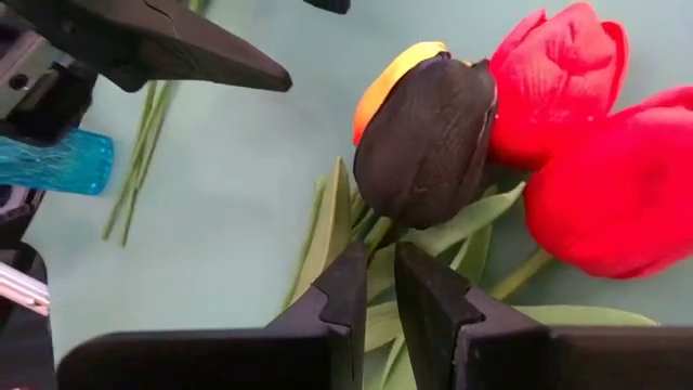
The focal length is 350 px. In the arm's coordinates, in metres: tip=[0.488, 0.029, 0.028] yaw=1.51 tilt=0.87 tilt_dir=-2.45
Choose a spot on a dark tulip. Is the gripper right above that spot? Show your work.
Dark tulip: at (419, 160)
Spot straight below the gripper: (426, 258)
Error right in the image ≈ 0.023 m
Error up in the image ≈ 0.020 m
Image right, in the arm's axes = (cos(yaw), sin(yaw)) = (cos(1.51), sin(1.51)) = (0.061, 0.998)
Image up, in the arm's axes = (-sin(yaw), cos(yaw)) = (-0.998, 0.061)
Move = error right × image right + error up × image up = 0.023 × (0.061, 0.998) + 0.020 × (-0.998, 0.061) = (-0.019, 0.024) m
Target = tip + move = (0.488, 0.029) + (-0.019, 0.024) = (0.469, 0.053) m
Length of the move = √((-0.019)² + 0.024²) = 0.031 m
Lined up (within 0.02 m)? 0.031 ≥ 0.02, so no
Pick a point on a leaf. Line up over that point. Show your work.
Leaf: at (434, 238)
Spot straight below the gripper: (426, 258)
Error right in the image ≈ 0.010 m
Error up in the image ≈ 0.005 m
Image right, in the arm's axes = (cos(yaw), sin(yaw)) = (cos(1.51), sin(1.51)) = (0.061, 0.998)
Image up, in the arm's axes = (-sin(yaw), cos(yaw)) = (-0.998, 0.061)
Move = error right × image right + error up × image up = 0.010 × (0.061, 0.998) + 0.005 × (-0.998, 0.061) = (-0.004, 0.010) m
Target = tip + move = (0.488, 0.029) + (-0.004, 0.010) = (0.484, 0.039) m
Length of the move = √((-0.004)² + 0.010²) = 0.011 m
Lined up to begin with (within 0.02 m)? 0.011 < 0.02, so yes
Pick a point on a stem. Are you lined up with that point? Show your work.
Stem: at (539, 259)
Spot straight below the gripper: (426, 258)
Error right in the image ≈ 0.039 m
Error up in the image ≈ -0.002 m
Image right, in the arm's axes = (cos(yaw), sin(yaw)) = (cos(1.51), sin(1.51)) = (0.061, 0.998)
Image up, in the arm's axes = (-sin(yaw), cos(yaw)) = (-0.998, 0.061)
Move = error right × image right + error up × image up = 0.039 × (0.061, 0.998) + (-0.002) × (-0.998, 0.061) = (0.004, 0.039) m
Target = tip + move = (0.488, 0.029) + (0.004, 0.039) = (0.492, 0.068) m
Length of the move = √(0.004² + 0.039²) = 0.039 m
Lined up (within 0.02 m)? 0.039 ≥ 0.02, so no
